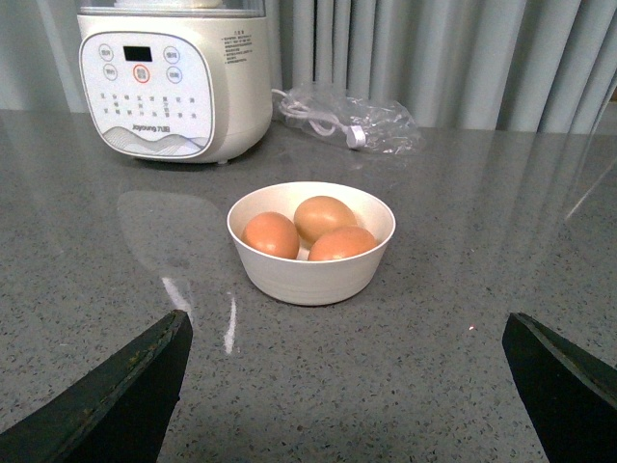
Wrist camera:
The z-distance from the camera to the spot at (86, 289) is 27 centimetres.
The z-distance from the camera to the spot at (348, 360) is 22 centimetres.
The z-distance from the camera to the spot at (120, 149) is 45 centimetres.
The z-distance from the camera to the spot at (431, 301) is 27 centimetres.
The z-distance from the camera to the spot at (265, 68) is 50 centimetres.
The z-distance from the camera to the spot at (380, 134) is 53 centimetres.
